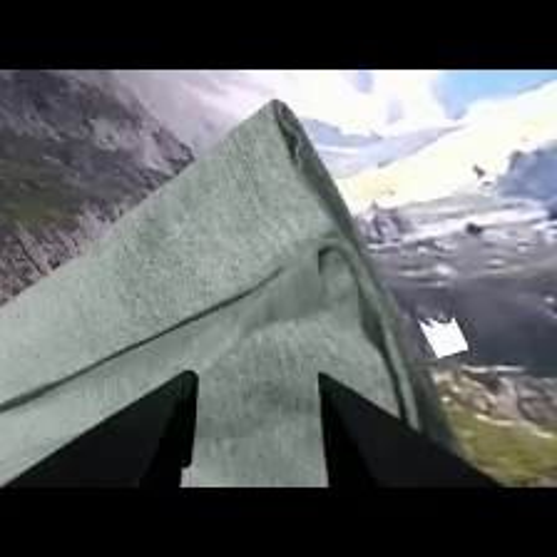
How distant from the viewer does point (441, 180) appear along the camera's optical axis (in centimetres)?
19.5

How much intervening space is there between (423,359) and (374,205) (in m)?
0.062

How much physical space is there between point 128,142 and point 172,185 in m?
0.029

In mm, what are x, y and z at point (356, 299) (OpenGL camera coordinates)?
(46, 4, -228)

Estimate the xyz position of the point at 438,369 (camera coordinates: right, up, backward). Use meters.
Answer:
(0.073, -0.022, -0.213)

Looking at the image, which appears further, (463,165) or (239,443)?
(239,443)

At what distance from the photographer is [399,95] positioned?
0.195m

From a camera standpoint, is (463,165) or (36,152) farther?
(36,152)

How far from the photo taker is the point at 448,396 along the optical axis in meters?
0.214

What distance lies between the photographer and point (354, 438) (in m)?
0.147

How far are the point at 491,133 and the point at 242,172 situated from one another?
95 mm

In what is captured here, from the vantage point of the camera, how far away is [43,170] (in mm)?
286

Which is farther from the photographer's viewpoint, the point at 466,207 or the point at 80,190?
the point at 80,190

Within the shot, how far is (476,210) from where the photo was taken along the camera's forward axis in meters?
0.192

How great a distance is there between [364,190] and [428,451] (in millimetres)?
107

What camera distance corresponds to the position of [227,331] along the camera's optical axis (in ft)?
0.854

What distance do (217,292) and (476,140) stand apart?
12.4 centimetres

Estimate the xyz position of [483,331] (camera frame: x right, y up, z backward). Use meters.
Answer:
(0.085, -0.008, -0.201)

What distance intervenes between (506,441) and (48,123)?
24.5 centimetres

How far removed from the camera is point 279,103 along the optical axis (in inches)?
8.41

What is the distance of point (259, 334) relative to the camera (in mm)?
252
